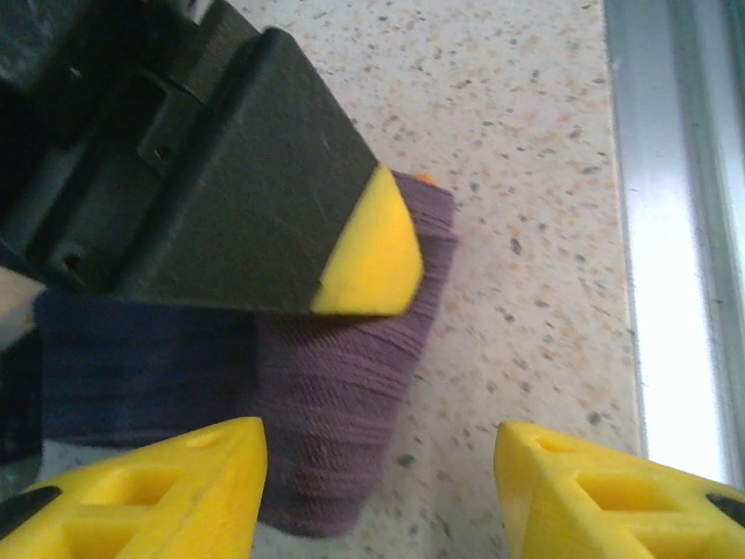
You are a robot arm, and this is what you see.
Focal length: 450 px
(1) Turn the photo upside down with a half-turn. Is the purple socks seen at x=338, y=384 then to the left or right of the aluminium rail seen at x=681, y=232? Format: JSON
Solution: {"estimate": "right"}
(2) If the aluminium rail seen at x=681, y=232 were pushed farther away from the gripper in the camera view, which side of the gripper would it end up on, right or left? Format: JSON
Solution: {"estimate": "right"}
